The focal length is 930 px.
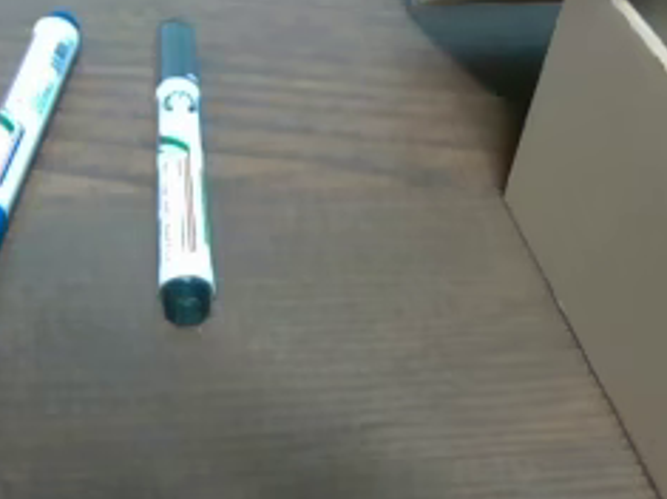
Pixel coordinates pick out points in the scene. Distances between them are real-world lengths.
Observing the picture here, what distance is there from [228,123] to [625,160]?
15.3 cm

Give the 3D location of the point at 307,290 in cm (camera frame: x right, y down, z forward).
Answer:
(-0.7, 1.3, 29.4)

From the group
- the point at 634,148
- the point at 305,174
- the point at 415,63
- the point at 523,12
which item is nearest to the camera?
the point at 634,148

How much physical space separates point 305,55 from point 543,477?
20.2cm

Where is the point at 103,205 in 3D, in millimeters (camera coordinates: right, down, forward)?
(-73, -14, 311)

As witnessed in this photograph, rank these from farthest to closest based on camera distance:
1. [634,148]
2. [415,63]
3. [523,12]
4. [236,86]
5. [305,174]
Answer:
1. [523,12]
2. [415,63]
3. [236,86]
4. [305,174]
5. [634,148]

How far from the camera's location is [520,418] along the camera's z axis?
0.268 m

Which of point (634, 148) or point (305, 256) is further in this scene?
point (305, 256)

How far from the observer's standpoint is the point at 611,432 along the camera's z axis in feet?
0.878

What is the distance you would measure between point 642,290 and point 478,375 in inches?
2.24

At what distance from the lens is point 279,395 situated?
267 mm

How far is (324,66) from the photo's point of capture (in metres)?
0.374

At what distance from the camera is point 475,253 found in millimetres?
312

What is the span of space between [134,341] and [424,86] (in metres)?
0.164

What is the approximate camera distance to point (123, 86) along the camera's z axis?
352 millimetres

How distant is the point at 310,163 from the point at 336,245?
0.133ft

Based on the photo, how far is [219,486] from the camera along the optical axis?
9.70 inches

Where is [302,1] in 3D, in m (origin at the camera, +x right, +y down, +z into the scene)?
(-0.012, -0.108, 0.404)

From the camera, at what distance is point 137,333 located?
0.277 meters

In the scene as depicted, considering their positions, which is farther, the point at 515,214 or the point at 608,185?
the point at 515,214

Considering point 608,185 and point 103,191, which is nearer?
point 608,185

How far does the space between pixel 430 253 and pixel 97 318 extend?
107 mm

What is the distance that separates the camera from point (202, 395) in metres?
0.265
